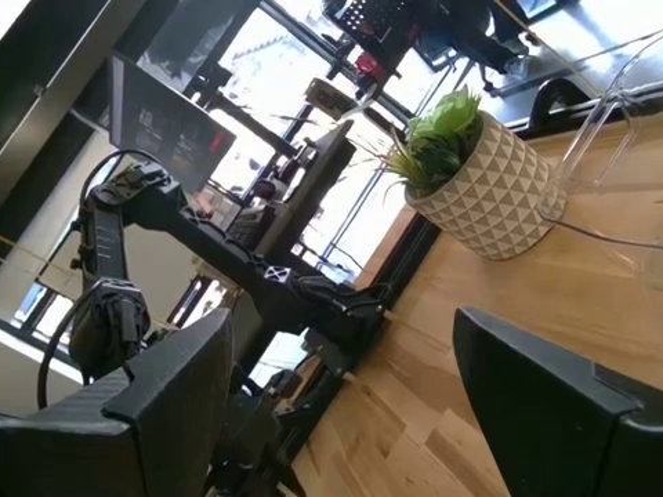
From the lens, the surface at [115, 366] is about 384 millimetres away.
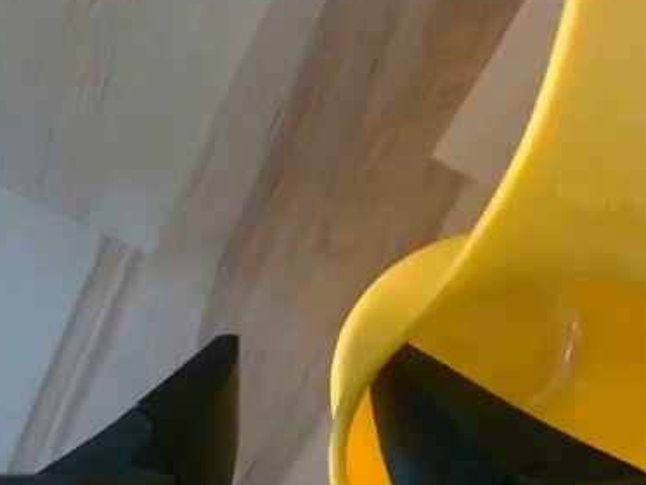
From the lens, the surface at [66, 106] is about 114 millimetres away.
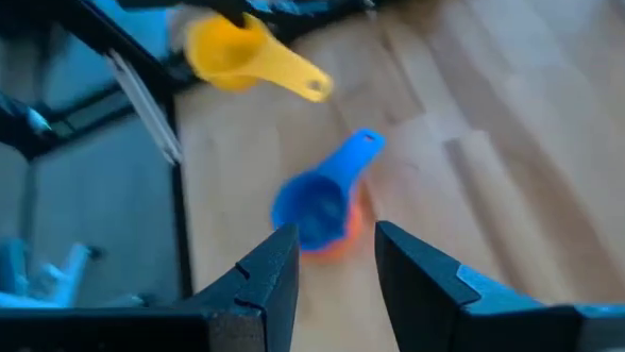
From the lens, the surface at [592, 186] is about 312 millimetres away.
